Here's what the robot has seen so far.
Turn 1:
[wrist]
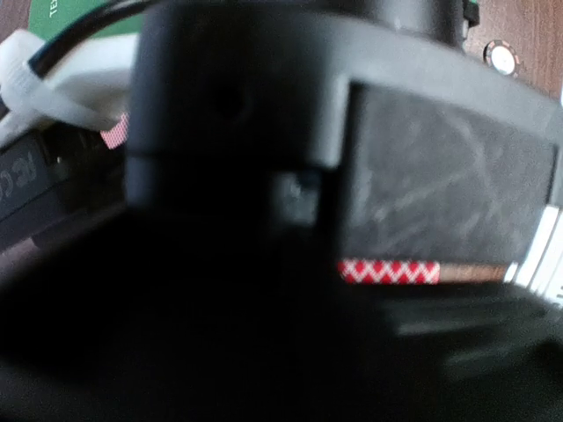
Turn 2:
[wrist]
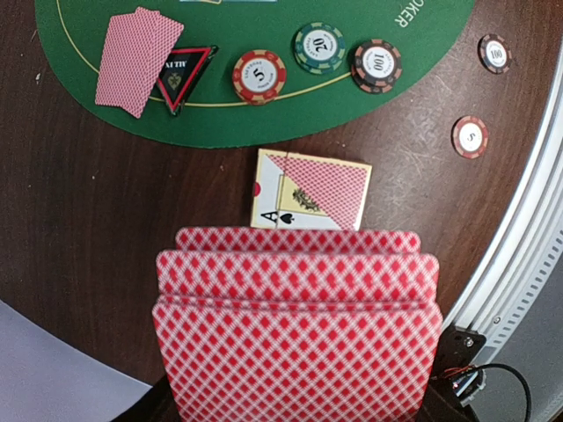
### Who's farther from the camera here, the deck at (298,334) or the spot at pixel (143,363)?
spot at pixel (143,363)

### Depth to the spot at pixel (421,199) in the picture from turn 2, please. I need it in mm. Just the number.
254

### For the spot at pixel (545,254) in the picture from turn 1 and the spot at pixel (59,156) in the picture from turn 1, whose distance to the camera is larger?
spot at pixel (545,254) in the picture from turn 1

